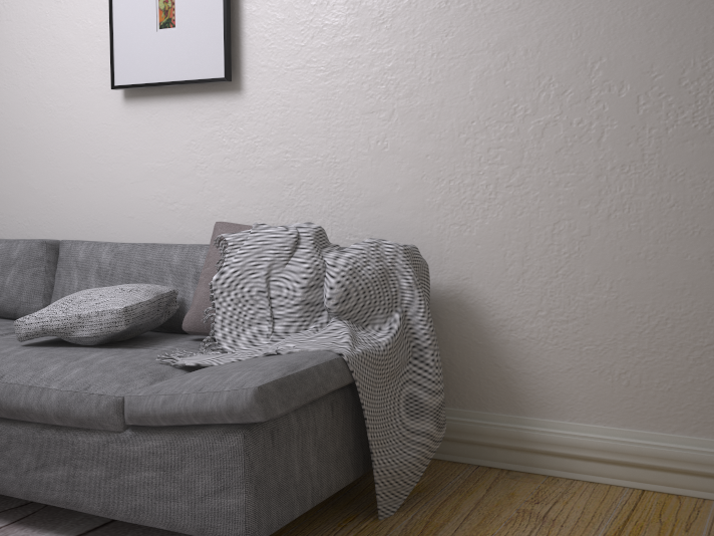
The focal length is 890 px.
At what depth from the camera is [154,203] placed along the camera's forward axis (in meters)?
3.60

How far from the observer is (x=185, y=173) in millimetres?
3518

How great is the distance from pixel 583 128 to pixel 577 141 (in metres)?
0.04

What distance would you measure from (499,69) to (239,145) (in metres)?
1.06

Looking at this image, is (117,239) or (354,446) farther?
(117,239)

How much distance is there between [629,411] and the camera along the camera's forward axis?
2.80 m

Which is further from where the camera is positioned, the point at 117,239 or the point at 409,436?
the point at 117,239

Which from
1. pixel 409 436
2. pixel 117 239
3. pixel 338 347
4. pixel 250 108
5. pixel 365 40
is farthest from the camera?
pixel 117 239

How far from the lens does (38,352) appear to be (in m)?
2.68

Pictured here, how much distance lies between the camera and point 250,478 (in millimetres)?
2093

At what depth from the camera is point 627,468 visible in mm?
2801

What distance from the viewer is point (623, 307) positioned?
9.12ft

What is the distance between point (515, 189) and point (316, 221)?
76cm

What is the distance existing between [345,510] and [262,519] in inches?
21.3

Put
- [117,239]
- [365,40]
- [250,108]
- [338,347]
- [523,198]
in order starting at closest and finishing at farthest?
[338,347], [523,198], [365,40], [250,108], [117,239]

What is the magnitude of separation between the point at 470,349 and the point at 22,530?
1.49m

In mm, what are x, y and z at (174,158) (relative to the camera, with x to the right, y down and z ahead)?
(-729, -440, 3534)

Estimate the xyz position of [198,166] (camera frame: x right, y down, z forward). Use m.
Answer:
(-0.63, -0.40, 3.48)

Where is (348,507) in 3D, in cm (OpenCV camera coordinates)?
(-3, 71, 266)

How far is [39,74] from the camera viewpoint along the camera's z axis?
3.84m

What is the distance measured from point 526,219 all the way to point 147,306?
126 cm

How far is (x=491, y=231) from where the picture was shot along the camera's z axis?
9.69 ft

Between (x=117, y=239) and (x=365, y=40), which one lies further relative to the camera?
(x=117, y=239)
